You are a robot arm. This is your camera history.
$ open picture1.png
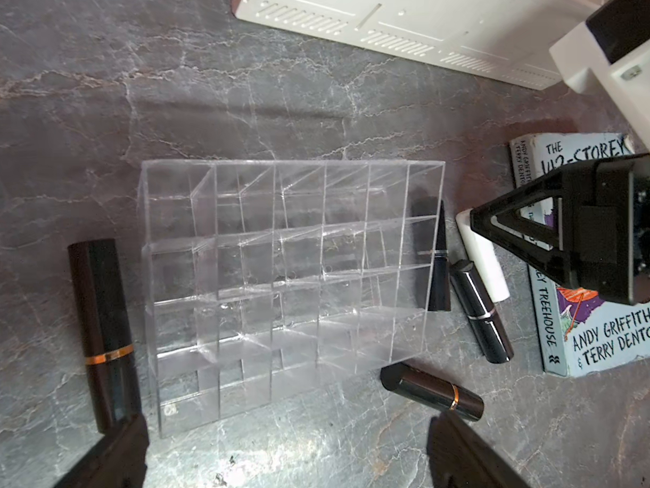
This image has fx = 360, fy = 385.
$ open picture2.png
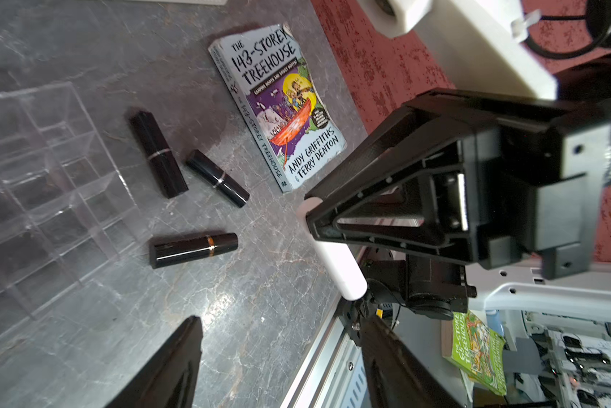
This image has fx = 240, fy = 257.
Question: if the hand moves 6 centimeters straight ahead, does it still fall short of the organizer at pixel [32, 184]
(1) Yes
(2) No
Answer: 1

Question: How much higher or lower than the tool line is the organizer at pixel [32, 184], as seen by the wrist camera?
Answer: 1.4 centimeters up

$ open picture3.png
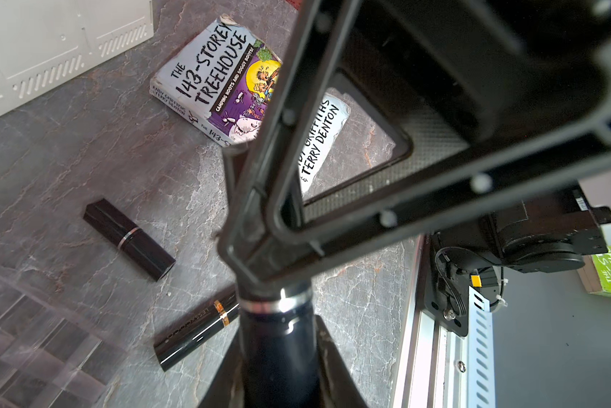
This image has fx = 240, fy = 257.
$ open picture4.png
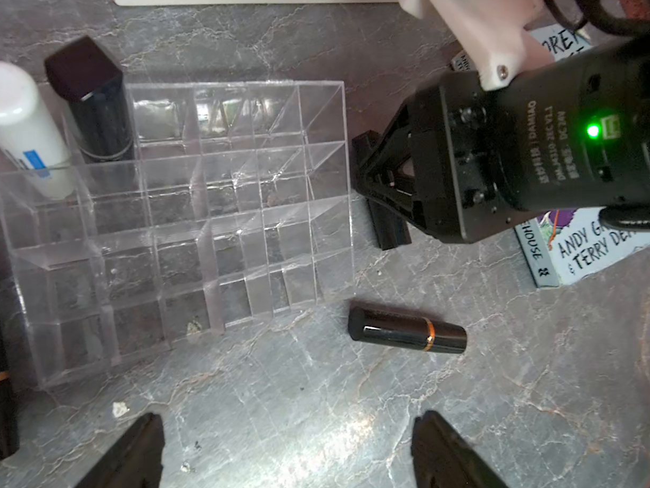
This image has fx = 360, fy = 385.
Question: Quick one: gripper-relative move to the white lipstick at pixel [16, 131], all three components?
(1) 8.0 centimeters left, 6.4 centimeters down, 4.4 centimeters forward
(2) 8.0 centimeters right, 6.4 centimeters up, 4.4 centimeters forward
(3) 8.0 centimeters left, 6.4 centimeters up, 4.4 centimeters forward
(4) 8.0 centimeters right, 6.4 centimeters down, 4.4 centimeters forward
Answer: 3

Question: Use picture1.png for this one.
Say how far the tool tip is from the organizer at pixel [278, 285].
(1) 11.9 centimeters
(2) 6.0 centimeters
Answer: 1

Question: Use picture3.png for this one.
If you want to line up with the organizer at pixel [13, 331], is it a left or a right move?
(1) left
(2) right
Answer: 1

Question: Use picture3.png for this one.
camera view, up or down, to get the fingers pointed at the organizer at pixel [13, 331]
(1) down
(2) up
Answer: 1

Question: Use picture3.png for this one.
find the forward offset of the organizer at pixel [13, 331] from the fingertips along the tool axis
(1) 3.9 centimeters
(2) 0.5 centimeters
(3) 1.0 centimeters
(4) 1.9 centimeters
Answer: 1

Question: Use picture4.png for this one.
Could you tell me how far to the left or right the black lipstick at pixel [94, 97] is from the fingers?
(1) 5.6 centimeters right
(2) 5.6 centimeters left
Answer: 2

